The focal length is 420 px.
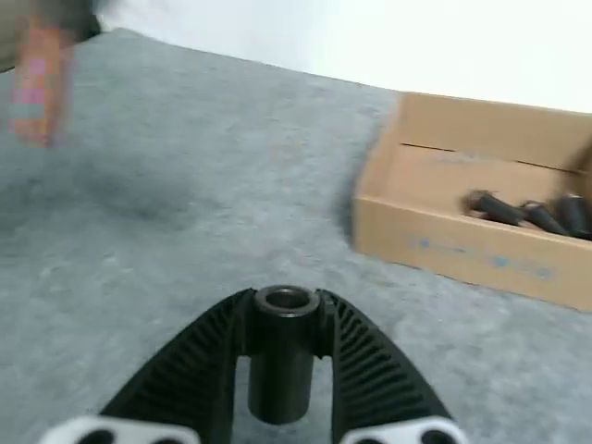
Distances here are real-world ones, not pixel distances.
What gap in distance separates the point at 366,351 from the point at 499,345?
0.528ft

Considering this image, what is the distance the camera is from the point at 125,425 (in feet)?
0.23

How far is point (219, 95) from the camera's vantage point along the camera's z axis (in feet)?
1.57

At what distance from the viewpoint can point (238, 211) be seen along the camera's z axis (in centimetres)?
32.3

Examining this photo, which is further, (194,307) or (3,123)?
(3,123)

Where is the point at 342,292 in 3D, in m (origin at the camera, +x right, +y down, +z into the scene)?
(0.023, 0.044, 0.259)

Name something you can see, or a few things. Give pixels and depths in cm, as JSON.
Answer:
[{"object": "black sleeve", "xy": [281, 355], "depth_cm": 11.2}]

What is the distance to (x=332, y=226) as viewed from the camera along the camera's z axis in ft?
1.00

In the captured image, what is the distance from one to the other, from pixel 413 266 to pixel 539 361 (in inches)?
3.37

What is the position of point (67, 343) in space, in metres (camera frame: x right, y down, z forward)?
(-0.138, 0.070, 0.243)

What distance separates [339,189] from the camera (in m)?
0.34

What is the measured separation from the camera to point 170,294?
265 mm

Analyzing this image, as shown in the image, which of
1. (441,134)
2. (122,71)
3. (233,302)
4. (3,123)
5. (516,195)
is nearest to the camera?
(233,302)

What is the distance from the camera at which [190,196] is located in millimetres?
340

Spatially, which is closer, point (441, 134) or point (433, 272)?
point (433, 272)

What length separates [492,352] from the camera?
0.22 m

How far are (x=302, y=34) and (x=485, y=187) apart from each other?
296 mm

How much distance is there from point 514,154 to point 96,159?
369 millimetres
